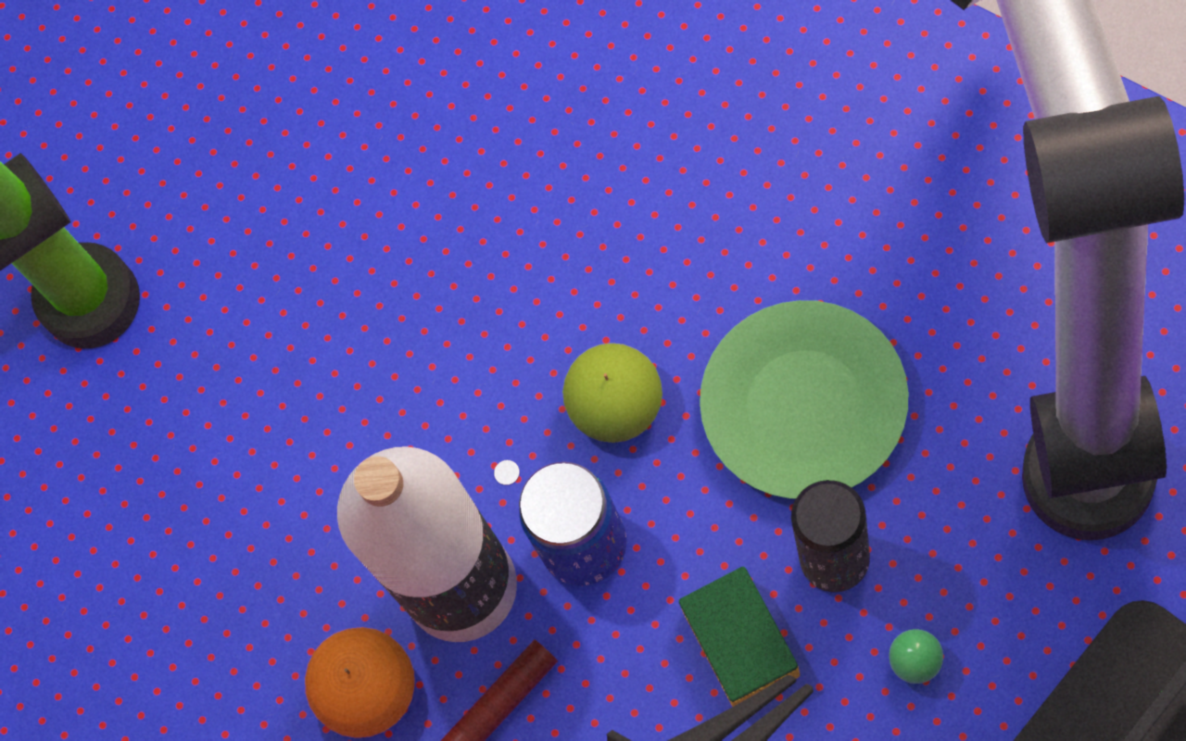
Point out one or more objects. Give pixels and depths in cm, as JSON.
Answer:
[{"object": "bottle", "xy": [427, 544], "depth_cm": 168.2}, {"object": "coin", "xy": [507, 472], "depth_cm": 194.7}]

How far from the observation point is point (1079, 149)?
1483mm

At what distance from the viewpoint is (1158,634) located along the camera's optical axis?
1837mm

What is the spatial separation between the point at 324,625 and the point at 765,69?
56.9 centimetres

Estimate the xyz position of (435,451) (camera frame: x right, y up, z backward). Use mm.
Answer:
(-123, -64, -1962)

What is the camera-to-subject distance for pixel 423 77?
2064 millimetres

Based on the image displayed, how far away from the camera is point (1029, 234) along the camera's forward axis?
1955mm

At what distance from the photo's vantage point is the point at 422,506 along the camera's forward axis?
5.467 feet

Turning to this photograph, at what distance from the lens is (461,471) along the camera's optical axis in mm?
1954

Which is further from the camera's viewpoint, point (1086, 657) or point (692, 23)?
point (692, 23)

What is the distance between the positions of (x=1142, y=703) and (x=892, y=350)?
0.323 m

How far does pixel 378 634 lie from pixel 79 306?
36.9cm

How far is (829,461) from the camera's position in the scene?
1912 millimetres

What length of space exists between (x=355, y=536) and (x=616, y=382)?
28.7 centimetres

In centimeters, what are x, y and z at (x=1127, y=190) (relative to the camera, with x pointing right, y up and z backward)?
(31.6, 10.7, -148.2)

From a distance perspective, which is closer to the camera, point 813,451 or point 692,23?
point 813,451

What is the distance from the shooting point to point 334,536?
195.1cm
